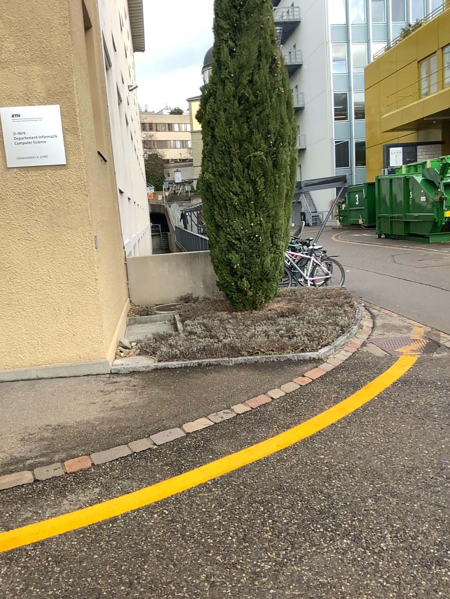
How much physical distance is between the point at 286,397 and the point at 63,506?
79.0 inches

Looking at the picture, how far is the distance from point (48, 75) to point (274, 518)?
13.1 feet

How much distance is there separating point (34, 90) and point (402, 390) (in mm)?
4012

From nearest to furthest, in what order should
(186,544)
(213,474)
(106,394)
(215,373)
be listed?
1. (186,544)
2. (213,474)
3. (106,394)
4. (215,373)

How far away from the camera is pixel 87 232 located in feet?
15.5

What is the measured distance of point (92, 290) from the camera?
4795mm

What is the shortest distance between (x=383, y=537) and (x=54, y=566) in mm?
1504

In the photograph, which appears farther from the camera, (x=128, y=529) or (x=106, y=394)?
(x=106, y=394)

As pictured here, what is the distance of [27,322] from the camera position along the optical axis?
471cm

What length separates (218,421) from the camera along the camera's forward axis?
379cm

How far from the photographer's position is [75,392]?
438 centimetres

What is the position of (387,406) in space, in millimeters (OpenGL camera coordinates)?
(1227, -811, -3885)

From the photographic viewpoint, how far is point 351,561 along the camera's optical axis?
7.43 ft

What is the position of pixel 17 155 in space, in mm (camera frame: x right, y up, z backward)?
(-1807, 1255, -4465)

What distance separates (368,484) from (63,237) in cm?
328

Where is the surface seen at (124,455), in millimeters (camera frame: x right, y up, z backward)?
(-646, -998, -3300)

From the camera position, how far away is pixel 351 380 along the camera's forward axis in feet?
14.7

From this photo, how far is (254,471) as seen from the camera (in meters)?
3.05

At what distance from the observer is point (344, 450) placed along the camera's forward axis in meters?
3.26

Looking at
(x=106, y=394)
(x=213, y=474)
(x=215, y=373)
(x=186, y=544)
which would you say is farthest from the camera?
(x=215, y=373)

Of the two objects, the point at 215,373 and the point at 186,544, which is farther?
the point at 215,373

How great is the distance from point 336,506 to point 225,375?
2.17 metres

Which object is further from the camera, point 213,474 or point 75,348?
point 75,348
